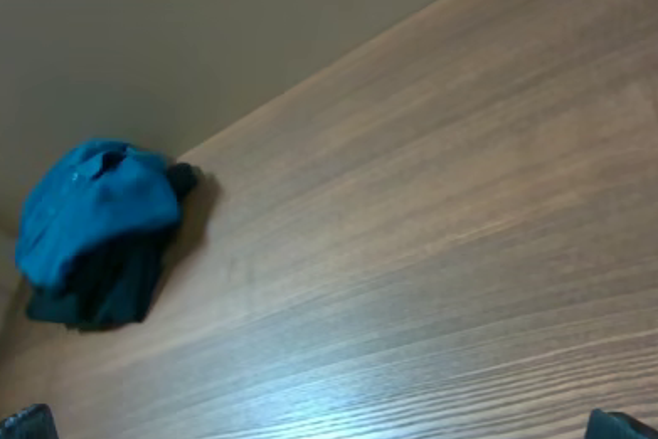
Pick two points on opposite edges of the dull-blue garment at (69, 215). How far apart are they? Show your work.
True span ~ 25.8 cm
Opposite edges: (17, 244), (166, 164)
Apparent span = sqrt((166 - 17)**2 + (244 - 164)**2) = 169 px
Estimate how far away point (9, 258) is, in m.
1.098
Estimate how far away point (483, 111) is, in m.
0.551
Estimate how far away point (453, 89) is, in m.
0.598
